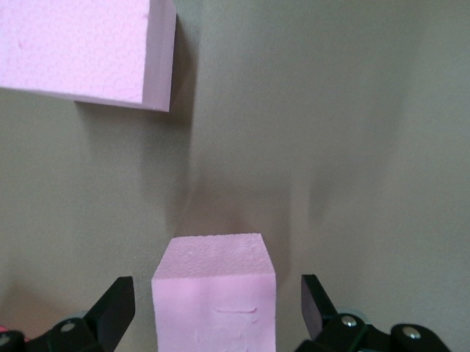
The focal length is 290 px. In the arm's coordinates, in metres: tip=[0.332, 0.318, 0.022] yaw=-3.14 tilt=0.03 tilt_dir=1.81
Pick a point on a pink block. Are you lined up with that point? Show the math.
Pink block: at (214, 293)
Going straight down, the gripper lands at: (217, 280)
Offset right in the picture ≈ 0.001 m
Offset up in the picture ≈ 0.016 m (measured parallel to the ground, though from here the point appears below the landing spot)
Picture right, in the arm's axes = (cos(yaw), sin(yaw)) = (cos(-3.14), sin(-3.14)) = (-1.000, -0.002)
Picture up, in the arm's axes = (-sin(yaw), cos(yaw)) = (0.002, -1.000)
Move = offset right · picture right + offset up · picture up = 0.001 · (-1.000, -0.002) + 0.016 · (0.002, -1.000) = (-0.001, -0.016) m
New position = tip + move = (0.332, 0.318) + (-0.001, -0.016) = (0.331, 0.302) m
Distance to move = √((-0.001)² + (-0.016)²) = 0.016 m
Lined up (within 0.02 m)? 0.016 < 0.02, so yes
